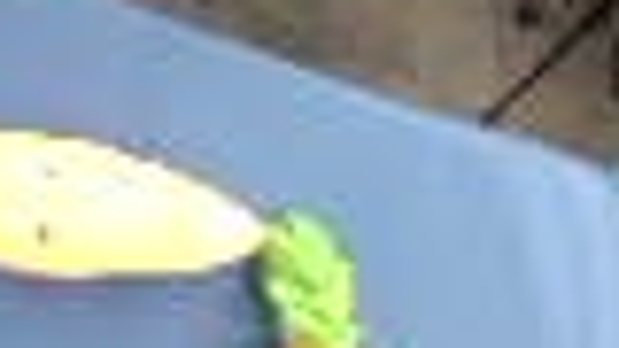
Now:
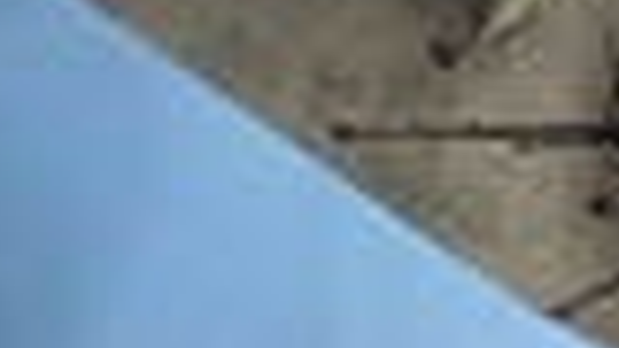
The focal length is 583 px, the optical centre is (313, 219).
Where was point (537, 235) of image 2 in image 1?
[460, 58]
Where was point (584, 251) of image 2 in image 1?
[517, 64]
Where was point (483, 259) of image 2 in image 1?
[386, 85]
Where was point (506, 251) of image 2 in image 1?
[423, 79]
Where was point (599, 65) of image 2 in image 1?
out of view
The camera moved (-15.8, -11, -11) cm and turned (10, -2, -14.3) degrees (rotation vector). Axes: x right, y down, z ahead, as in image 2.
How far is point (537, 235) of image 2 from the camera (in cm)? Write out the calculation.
In image 1: (460, 58)
Lens distortion: too large to triangulate
Depth by eye ≈ 174.9 cm
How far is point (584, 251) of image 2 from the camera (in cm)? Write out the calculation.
In image 1: (517, 64)
Lens distortion: too large to triangulate
Depth by eye ≈ 188.0 cm
